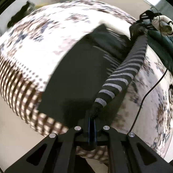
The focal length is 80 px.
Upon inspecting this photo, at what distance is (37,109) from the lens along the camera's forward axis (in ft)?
0.71

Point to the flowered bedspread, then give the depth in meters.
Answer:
(27, 44), 0.278 meters

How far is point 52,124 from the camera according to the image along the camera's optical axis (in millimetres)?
214

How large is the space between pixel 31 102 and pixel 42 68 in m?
0.12

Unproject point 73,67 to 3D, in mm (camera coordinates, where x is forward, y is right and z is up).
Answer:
(273, -45, 66)

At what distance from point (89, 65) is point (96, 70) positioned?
0.03 metres

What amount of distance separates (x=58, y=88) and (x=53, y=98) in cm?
3.2

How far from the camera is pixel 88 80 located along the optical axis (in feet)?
0.87

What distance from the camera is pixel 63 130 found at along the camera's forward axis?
0.21m

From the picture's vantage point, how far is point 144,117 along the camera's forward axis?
0.30 metres

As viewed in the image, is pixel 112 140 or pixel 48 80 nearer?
pixel 112 140

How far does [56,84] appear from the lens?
0.799 feet

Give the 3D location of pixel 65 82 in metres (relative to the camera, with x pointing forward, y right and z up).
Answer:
(0.250, -0.066, 0.012)

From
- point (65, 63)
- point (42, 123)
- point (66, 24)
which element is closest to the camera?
point (42, 123)

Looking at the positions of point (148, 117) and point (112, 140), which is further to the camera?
point (148, 117)

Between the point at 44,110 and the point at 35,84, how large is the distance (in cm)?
9.4

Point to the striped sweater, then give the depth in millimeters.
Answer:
(79,74), 267 millimeters

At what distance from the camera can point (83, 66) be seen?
0.28 m

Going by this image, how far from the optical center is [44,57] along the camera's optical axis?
10.76 inches
